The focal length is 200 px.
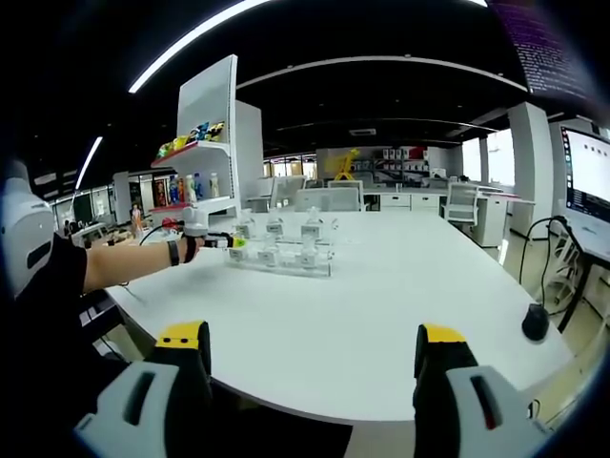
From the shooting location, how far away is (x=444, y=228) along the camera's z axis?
79.5cm

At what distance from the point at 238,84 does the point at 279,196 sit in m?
2.50

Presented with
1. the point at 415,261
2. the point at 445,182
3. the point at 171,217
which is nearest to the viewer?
the point at 415,261

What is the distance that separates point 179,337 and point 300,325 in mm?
272

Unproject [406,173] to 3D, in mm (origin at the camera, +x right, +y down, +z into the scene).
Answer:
(2769, -1687, 5335)

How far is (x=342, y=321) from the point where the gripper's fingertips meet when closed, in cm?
22.5

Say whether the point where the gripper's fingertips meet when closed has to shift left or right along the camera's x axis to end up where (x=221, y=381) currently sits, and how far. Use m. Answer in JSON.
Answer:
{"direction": "left", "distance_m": 0.136}

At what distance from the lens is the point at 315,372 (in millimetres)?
220

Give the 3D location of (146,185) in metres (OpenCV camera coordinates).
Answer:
(-5.797, -1.550, 5.076)

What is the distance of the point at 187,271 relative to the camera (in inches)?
21.11

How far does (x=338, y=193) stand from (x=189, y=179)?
1.00m

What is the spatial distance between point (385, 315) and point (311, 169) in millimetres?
5531

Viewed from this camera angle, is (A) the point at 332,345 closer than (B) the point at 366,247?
Yes

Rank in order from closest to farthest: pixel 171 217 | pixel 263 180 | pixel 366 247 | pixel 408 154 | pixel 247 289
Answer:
1. pixel 247 289
2. pixel 366 247
3. pixel 171 217
4. pixel 263 180
5. pixel 408 154

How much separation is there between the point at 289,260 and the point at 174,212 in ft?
3.47

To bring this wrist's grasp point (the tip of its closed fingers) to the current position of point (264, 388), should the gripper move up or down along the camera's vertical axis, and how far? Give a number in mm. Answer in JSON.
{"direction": "down", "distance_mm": 147}

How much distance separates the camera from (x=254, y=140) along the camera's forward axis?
11.341 ft

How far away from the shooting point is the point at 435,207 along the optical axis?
223.3 centimetres

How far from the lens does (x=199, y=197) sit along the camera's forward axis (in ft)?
4.48

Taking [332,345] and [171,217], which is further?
[171,217]

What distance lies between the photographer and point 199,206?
3.467ft

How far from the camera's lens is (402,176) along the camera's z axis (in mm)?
5392

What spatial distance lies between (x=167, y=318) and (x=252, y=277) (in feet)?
0.82

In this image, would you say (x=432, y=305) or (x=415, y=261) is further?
(x=415, y=261)

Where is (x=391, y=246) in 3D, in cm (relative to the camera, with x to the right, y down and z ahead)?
(26.5, 5.6, 64.5)

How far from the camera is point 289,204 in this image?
77.11 inches

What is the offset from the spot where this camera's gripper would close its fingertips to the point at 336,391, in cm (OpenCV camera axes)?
(1.8, 14.2, 5.9)
